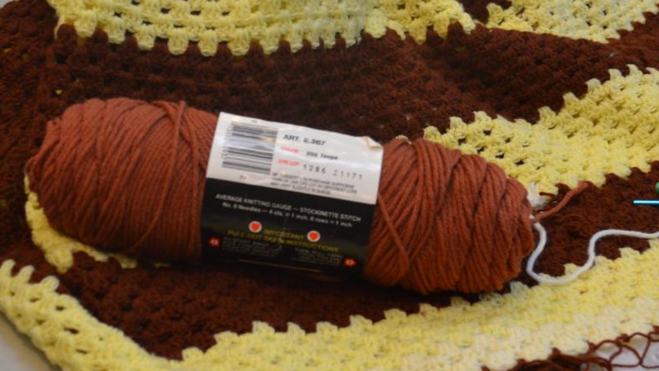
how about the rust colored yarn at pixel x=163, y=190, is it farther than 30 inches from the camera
no
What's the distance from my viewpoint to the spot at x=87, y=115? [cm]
55.1 centimeters
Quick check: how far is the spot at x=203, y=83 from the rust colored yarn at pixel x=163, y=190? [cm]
8.0 centimeters
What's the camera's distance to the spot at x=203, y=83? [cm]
60.6 centimeters
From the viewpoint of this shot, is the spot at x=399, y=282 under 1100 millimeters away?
yes
